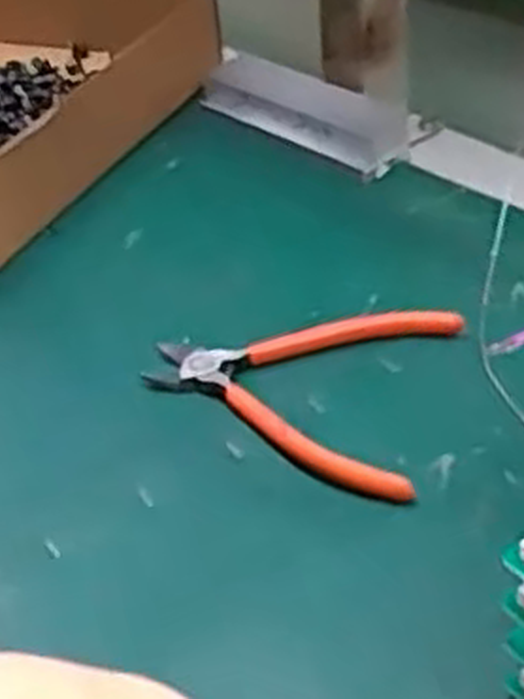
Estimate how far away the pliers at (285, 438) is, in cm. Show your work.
Opposite edges: (144, 381), (464, 321)
Actual size across the view: about 15.2 cm
Apparent size = sqrt((464 - 144)^2 + (381 - 321)^2) = 326 px
Focal length: about 1140 px
Depth = focal length * actual size / apparent size = 1140 * 15.2 / 326 = 53.2 cm
